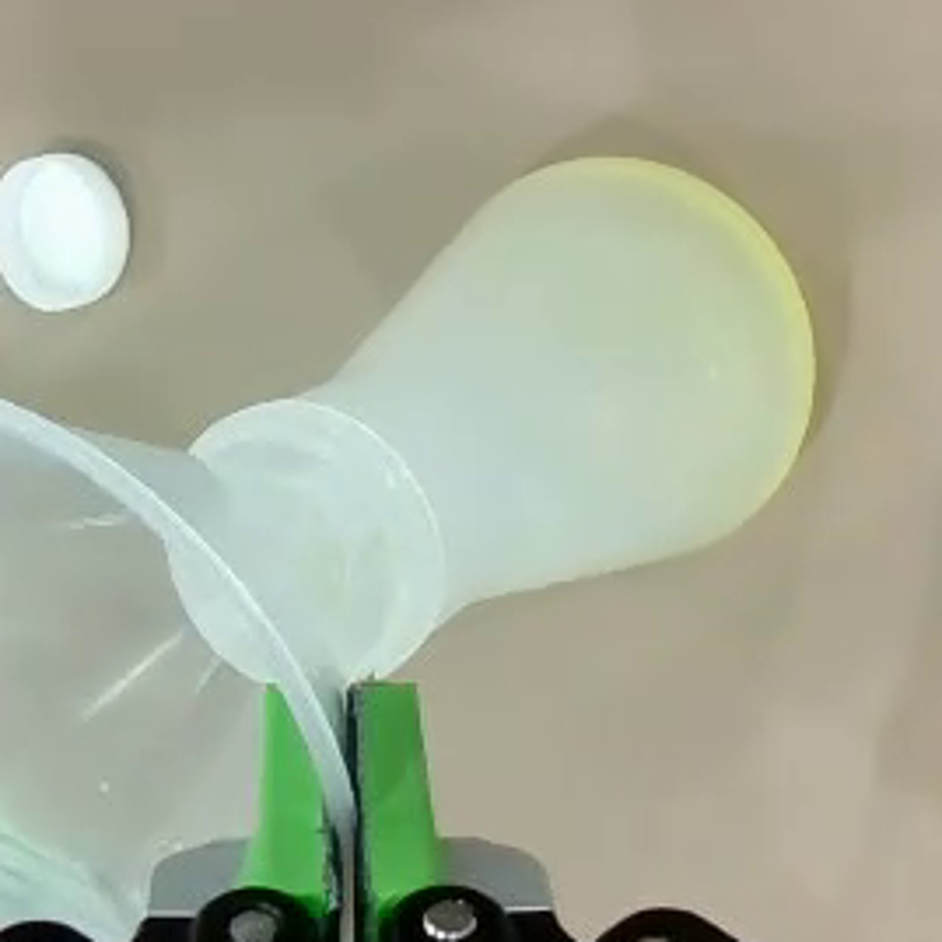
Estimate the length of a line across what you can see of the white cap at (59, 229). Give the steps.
Physical span ≈ 5.3 cm
Edges: (59, 155), (59, 309)
Span in the image = 309 - 155 = 154 px
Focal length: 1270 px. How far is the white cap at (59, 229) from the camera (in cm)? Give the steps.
Distance from the camera = focal length * physical span / span in the image = 1270 * 5.3 / 154 = 43.7 cm
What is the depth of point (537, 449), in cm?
21.5
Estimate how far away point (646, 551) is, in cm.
28.1
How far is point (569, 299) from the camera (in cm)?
24.7
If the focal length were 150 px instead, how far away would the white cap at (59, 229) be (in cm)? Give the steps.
Distance from the camera = focal length * physical span / span in the image = 150 * 5.3 / 154 = 5.2 cm
